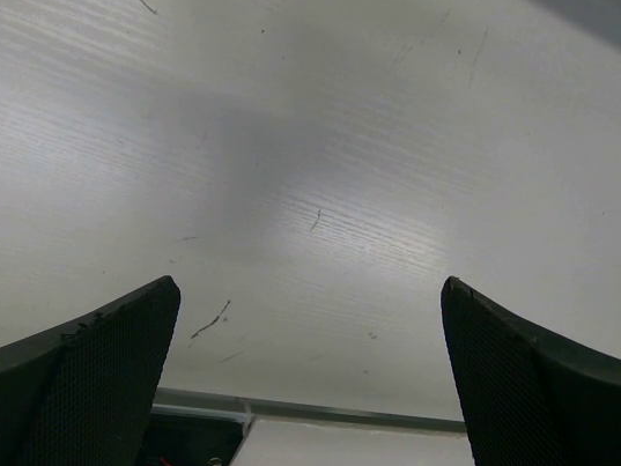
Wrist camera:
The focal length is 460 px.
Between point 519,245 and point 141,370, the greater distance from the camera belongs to point 519,245.
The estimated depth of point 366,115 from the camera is 25.9 centimeters.
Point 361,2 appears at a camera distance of 22.8 centimeters.
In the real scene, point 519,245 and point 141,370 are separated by 29.8 centimeters, point to point.
